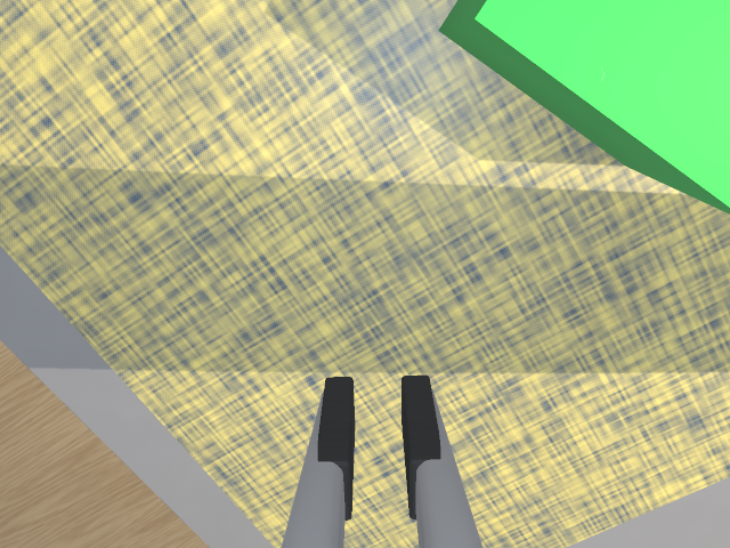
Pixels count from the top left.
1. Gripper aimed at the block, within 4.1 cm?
No.
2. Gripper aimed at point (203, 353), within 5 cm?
No.
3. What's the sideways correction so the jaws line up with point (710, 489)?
Right: 18 cm.
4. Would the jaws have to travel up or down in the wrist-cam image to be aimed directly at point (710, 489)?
Down.
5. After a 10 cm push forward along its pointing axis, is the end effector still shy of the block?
No.
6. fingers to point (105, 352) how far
21 cm.
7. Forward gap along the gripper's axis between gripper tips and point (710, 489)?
14 cm.
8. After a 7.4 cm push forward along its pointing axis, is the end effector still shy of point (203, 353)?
Yes.
